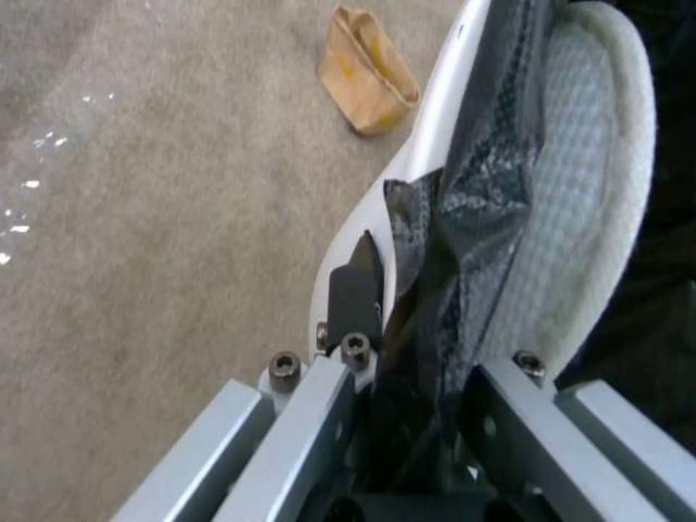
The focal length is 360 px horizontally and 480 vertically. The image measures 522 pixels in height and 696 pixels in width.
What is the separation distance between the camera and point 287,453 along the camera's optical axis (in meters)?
0.069

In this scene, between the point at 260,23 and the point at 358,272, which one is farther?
the point at 260,23

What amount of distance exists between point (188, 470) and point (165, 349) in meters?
0.337

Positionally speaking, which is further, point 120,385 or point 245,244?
point 245,244

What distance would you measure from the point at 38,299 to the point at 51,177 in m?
0.104

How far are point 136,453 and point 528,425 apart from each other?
1.171 ft

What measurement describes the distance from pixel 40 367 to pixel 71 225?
0.112 meters

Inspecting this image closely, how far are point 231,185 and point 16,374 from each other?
254mm

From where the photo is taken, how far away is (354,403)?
94 mm

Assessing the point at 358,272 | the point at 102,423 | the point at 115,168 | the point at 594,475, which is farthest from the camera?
the point at 115,168

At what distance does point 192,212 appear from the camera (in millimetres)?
422

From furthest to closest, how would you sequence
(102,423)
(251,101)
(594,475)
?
(251,101) → (102,423) → (594,475)

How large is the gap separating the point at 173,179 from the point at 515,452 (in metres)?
0.442

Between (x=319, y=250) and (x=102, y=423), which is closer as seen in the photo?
(x=102, y=423)

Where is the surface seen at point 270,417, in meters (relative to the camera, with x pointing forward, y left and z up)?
(0.086, 0.019, -0.029)

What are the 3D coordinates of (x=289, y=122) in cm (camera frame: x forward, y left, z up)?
(53.2, 8.9, 15.6)

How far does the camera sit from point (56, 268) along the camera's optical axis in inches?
13.56

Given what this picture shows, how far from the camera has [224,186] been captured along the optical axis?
451 mm

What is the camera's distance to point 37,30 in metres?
0.415

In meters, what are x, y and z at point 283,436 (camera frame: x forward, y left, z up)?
(0.072, 0.013, -0.027)

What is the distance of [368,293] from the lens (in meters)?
0.114

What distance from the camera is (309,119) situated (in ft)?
1.811

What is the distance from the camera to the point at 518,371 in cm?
8.8
